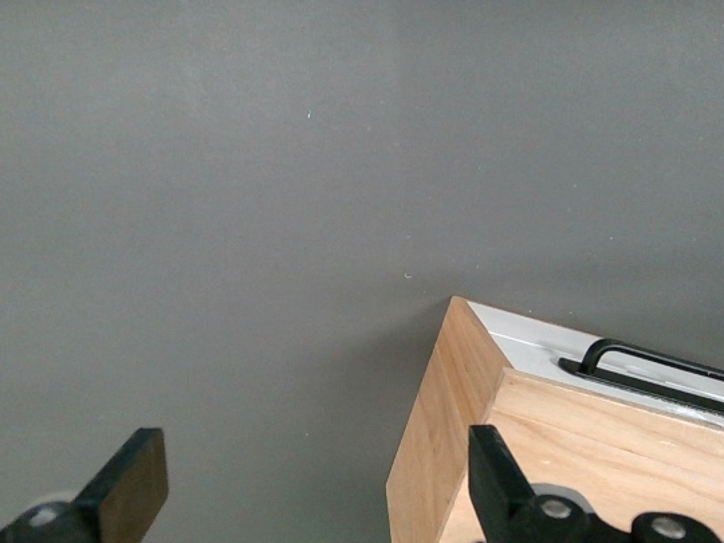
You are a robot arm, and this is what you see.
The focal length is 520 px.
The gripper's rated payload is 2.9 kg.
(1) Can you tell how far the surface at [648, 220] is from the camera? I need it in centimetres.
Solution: 57.6 cm
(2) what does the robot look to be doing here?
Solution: Possibly approaching a wooden box with a handle
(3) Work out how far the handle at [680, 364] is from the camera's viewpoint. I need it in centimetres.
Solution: 43.7 cm
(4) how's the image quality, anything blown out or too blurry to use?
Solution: It's usable, with soft, fairly dim lighting and reasonably clear focus.
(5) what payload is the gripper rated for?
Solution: The gripper is rated for 2.9 kg.
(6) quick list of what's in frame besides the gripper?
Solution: Wooden box with white panel, black handle, grey surface
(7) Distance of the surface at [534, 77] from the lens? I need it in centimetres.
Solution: 53.8 cm
